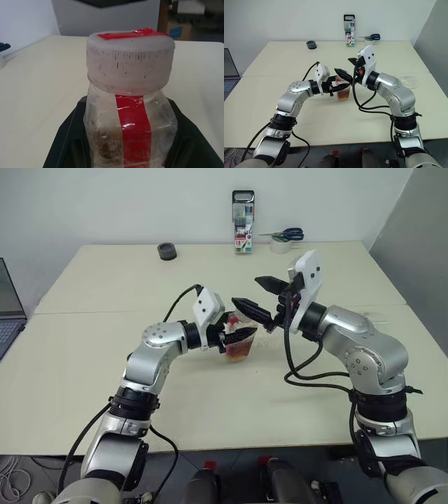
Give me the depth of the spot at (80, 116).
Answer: 66 millimetres
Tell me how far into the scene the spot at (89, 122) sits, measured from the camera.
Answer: 61 millimetres
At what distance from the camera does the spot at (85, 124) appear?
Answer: 62 millimetres
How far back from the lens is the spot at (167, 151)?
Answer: 63 millimetres
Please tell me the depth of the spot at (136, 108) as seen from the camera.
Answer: 60 millimetres
